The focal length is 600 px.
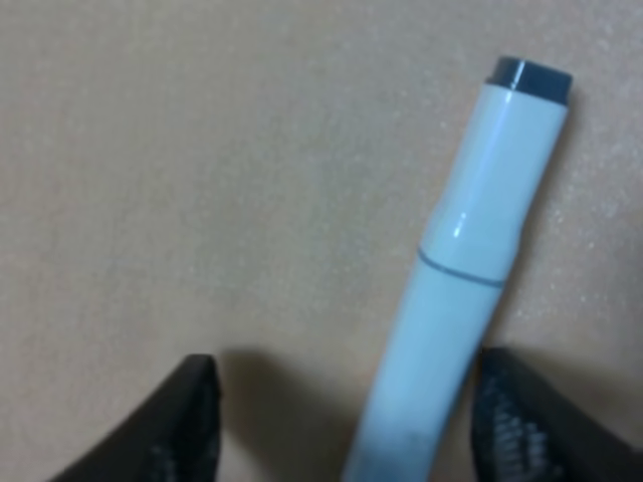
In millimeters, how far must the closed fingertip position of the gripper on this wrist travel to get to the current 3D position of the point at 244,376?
20

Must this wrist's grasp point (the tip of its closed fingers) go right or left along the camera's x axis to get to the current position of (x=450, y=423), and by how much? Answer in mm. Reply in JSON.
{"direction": "right", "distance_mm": 22}

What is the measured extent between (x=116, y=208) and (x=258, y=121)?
31 mm

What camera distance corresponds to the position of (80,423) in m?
0.09

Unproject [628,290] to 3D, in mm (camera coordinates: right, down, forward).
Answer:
(57, 8, 113)

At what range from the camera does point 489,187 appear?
9.5 cm

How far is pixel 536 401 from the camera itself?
96mm

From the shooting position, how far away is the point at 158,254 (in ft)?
0.37

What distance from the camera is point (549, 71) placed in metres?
0.09

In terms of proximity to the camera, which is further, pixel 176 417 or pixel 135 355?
pixel 135 355

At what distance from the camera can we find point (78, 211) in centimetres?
11.2

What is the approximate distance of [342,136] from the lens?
0.352 ft

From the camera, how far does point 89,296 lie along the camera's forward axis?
11.6 centimetres

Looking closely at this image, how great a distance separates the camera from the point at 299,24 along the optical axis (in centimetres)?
10.3

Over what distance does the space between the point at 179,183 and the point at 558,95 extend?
0.214 feet

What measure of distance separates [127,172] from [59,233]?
0.058 ft

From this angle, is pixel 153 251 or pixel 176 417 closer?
pixel 176 417

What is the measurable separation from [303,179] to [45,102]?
0.155 ft

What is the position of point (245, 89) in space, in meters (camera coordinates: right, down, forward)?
(-0.013, -0.027, 0.106)

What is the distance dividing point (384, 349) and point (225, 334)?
0.101ft

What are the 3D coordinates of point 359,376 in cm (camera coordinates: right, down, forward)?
(0.8, 2.6, 11.9)

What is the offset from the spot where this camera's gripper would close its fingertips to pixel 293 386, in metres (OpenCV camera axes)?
(-0.010, -0.003, 0.000)

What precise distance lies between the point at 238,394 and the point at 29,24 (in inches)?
3.03

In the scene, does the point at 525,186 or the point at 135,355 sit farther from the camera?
the point at 135,355
